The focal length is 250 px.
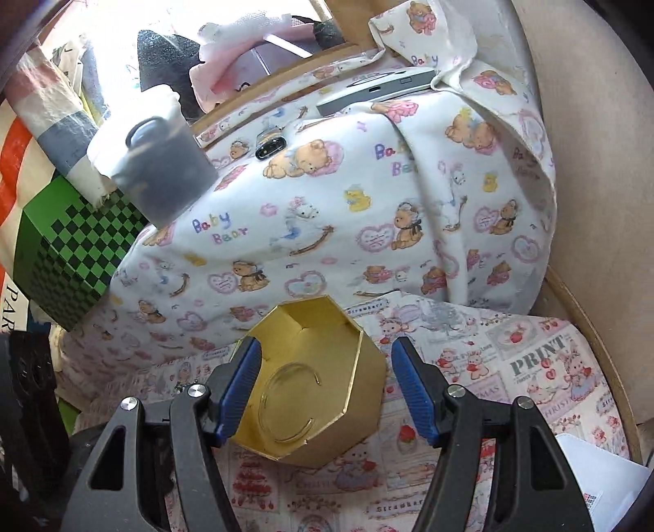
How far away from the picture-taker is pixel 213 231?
16.1 centimetres

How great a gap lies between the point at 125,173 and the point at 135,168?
11mm

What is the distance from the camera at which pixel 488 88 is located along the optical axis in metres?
0.10

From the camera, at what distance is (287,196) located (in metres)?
0.15

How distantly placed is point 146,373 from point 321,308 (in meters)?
0.31

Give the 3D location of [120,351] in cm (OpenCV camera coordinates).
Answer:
(-31.4, 11.5, 27.2)

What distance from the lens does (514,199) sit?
0.16 m

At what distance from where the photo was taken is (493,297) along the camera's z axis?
239 mm

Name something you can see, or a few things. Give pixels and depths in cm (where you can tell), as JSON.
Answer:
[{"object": "phone", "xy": [376, 90], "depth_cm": 14.1}, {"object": "bangle", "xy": [286, 409]}]

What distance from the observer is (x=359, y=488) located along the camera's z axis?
11.5cm

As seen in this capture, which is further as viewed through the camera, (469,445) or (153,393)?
(153,393)

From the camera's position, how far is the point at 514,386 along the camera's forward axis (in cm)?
12.7

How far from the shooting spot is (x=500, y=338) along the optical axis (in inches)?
6.23

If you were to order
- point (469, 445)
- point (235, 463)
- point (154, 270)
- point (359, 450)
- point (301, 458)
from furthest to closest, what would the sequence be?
1. point (154, 270)
2. point (235, 463)
3. point (359, 450)
4. point (301, 458)
5. point (469, 445)

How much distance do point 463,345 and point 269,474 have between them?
0.18 metres

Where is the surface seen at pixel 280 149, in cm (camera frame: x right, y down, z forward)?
(-3.0, -8.2, 14.6)

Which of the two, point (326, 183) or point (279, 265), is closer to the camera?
point (326, 183)

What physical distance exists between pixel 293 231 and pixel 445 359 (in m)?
0.14
